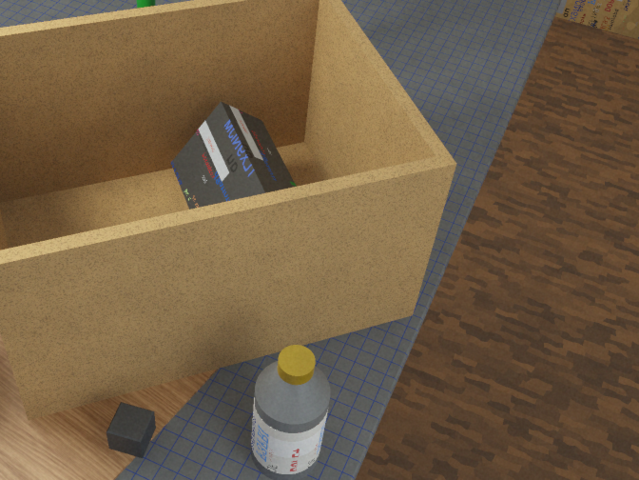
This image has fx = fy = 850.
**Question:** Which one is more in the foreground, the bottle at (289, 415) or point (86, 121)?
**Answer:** bottle at (289, 415)

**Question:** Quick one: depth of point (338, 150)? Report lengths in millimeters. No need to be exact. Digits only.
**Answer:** 966

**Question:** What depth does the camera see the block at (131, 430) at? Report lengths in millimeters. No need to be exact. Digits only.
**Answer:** 749

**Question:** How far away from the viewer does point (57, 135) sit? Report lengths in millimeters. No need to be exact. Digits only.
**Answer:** 917

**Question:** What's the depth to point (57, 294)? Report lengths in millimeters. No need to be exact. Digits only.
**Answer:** 671

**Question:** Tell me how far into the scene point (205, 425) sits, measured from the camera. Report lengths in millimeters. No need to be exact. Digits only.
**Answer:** 799

